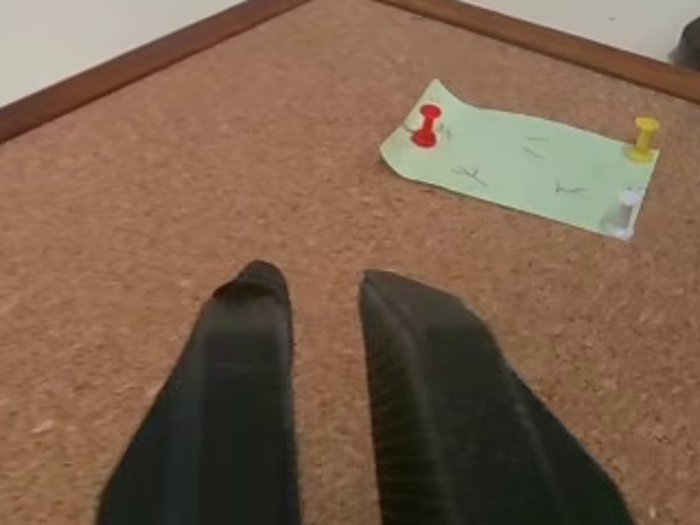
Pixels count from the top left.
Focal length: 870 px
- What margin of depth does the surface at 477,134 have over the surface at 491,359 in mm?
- 203 mm
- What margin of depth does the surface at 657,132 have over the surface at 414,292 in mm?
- 196 mm
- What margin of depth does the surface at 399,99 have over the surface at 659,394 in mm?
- 100 mm
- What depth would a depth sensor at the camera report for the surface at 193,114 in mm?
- 285 mm
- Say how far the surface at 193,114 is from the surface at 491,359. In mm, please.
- 224 mm
